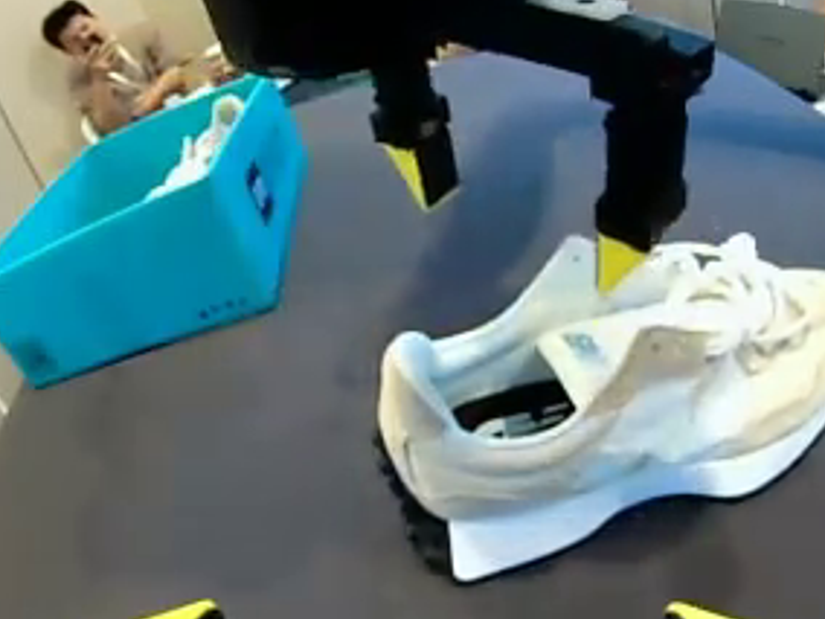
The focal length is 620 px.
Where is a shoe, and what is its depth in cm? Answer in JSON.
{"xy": [585, 408], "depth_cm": 24.9}
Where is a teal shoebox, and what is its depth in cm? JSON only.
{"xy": [100, 277], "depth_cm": 47.8}
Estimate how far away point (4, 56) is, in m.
1.708
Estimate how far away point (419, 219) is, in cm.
58.6
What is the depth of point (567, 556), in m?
0.302
